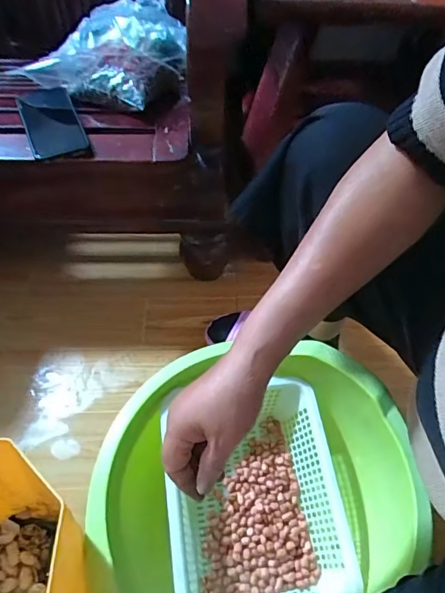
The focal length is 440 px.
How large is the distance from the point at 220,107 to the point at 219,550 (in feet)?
1.985

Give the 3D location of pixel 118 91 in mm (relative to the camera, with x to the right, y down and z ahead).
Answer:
(-163, -325, 709)

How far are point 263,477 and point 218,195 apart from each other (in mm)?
452

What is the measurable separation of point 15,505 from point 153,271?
1.675 feet

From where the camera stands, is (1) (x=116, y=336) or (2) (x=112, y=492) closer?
(2) (x=112, y=492)

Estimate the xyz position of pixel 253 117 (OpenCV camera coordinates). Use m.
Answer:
(0.050, -0.288, 0.707)

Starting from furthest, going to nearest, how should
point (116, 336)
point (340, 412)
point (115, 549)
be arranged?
point (116, 336)
point (340, 412)
point (115, 549)

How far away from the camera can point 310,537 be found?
589 mm

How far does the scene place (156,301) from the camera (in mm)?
898

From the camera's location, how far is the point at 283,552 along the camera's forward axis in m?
0.581

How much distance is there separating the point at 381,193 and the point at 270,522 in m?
0.477

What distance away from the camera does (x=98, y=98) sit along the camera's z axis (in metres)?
0.732

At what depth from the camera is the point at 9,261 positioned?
0.930m

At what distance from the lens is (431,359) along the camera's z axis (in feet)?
1.148

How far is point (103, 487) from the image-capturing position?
51.1 cm

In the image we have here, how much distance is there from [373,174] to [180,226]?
507mm

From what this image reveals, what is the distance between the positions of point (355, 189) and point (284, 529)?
1.567 feet

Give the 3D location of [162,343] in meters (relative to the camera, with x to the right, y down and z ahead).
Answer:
(-0.111, 0.088, 0.834)

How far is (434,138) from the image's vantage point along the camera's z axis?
288 mm

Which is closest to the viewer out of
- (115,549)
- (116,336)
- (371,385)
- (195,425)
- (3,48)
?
(195,425)

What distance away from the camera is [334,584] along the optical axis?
0.540 metres

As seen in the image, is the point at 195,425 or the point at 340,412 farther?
the point at 340,412
